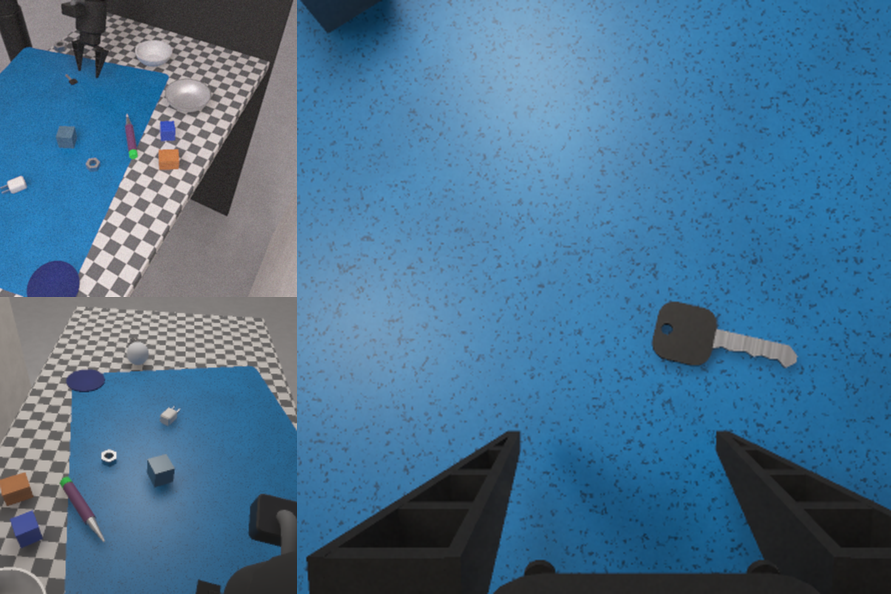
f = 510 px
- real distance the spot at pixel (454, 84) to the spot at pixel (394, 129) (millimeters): 30
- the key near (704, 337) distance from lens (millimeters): 175
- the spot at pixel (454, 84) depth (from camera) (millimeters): 210
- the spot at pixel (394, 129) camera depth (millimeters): 208
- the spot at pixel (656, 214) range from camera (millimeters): 190
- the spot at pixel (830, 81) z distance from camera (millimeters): 196
